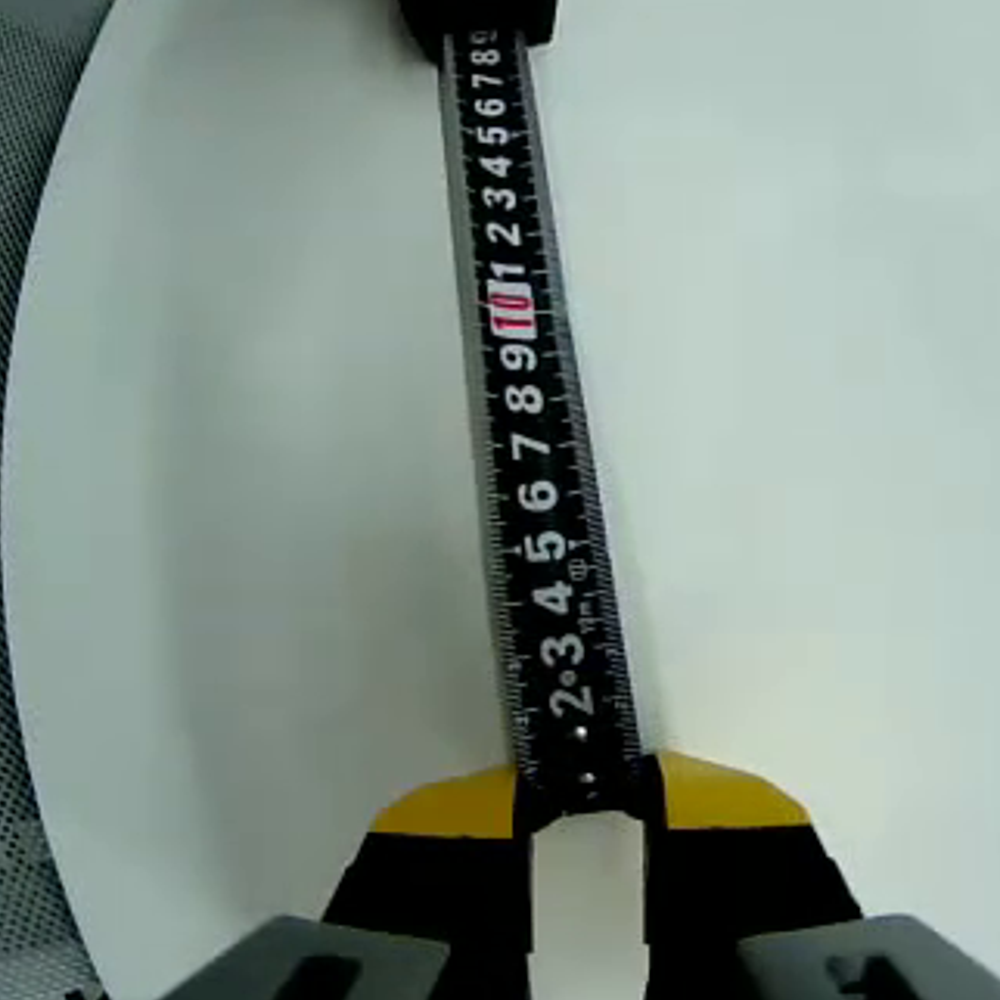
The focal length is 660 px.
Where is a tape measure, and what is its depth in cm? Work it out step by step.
Location: (557, 619)
Opposite edges: (475, 430), (585, 412)
Apparent size = sqrt((585 - 475)^2 + (430 - 412)^2) = 111 px
Physical size ≈ 2.2 cm
Depth = focal length * physical size / apparent size = 660 * 2.2 / 111 = 13.1 cm
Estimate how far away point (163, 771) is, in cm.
12.8
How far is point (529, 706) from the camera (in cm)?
11.5
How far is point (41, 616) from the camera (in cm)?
13.6
